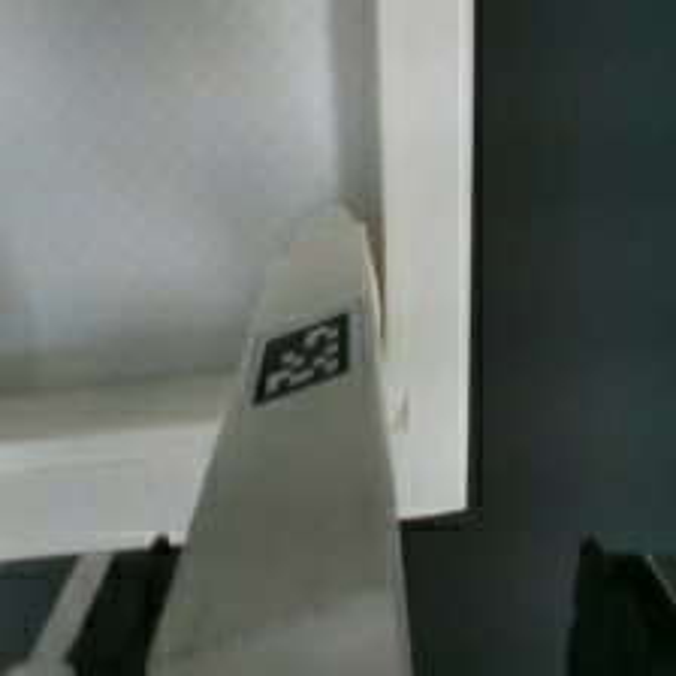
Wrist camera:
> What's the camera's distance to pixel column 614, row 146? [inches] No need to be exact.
7
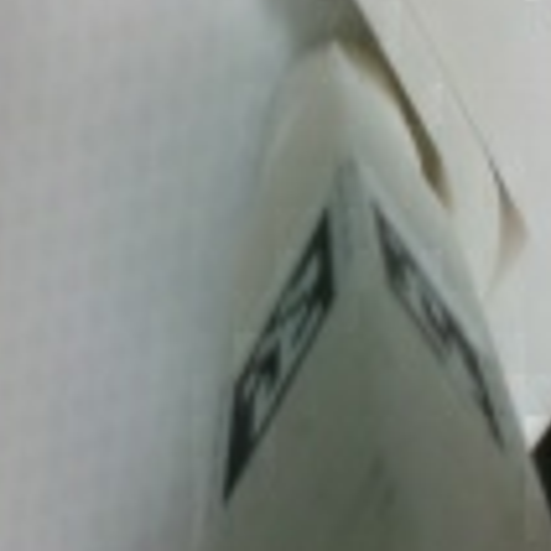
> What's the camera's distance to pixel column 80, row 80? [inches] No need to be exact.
7
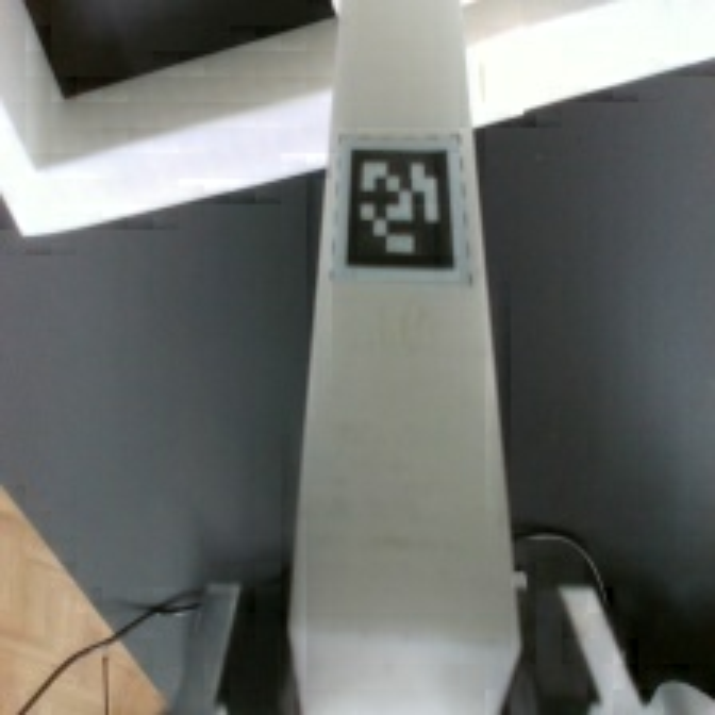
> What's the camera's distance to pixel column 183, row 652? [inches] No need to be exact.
20
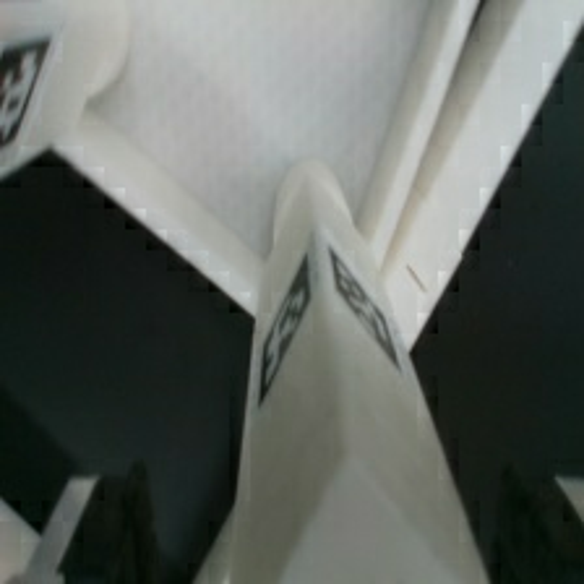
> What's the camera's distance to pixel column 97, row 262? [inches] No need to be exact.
7
